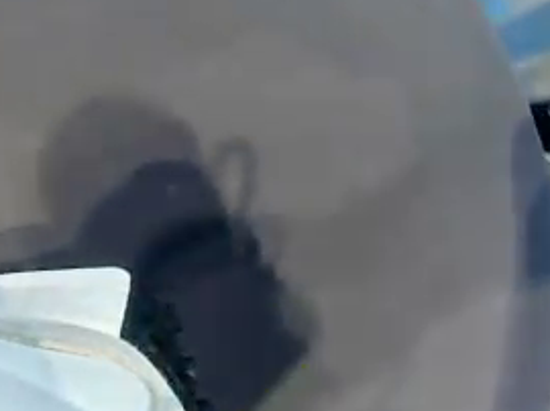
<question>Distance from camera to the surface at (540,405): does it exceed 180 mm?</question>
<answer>Yes.</answer>
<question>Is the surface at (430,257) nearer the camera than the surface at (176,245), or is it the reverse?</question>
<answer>surface at (176,245)</answer>
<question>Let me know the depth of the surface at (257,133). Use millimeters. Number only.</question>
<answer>290</answer>
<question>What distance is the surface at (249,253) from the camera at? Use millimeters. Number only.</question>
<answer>287</answer>
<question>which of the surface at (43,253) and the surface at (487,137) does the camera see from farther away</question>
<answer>surface at (487,137)</answer>
